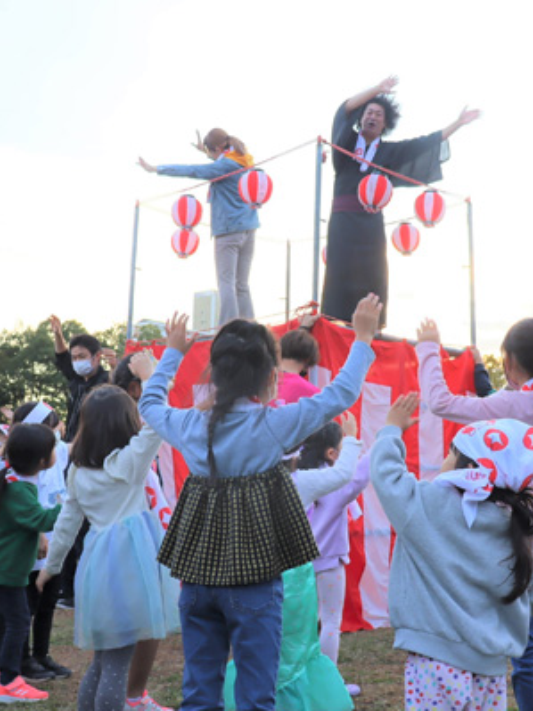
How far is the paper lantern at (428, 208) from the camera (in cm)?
730.1
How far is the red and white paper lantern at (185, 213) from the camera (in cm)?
742.6
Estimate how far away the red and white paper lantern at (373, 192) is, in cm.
666.4
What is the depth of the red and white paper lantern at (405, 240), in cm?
723.0
